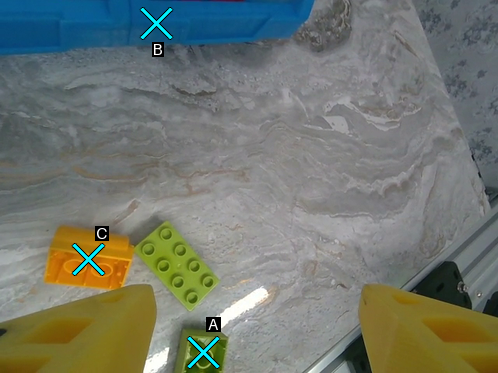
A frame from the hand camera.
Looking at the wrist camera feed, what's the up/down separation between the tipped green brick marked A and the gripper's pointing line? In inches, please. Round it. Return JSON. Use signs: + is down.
{"down_in": 5}
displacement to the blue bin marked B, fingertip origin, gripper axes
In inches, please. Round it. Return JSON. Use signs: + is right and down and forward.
{"right_in": -3, "down_in": -3, "forward_in": 7}
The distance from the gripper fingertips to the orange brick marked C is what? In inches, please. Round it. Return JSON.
{"result_in": 6}
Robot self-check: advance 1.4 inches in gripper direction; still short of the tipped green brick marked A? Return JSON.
{"result": true}
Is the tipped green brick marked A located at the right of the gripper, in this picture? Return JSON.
{"result": false}
